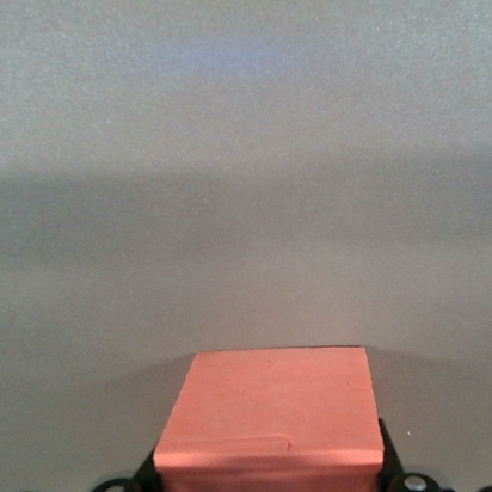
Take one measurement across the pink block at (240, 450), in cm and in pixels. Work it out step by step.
True size: about 5.8 cm
Edge pixels: (155, 450), (382, 450)
Apparent size = 382 - 155 = 227 px
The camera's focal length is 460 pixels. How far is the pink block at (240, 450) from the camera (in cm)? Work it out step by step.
Distance = focal length * true size / apparent size = 460 * 5.8 / 227 = 11.8 cm
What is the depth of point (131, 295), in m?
0.162
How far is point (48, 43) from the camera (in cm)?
13.7
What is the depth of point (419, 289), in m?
0.167
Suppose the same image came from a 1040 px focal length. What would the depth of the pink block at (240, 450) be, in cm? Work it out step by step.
Distance = focal length * true size / apparent size = 1040 * 5.8 / 227 = 26.6 cm
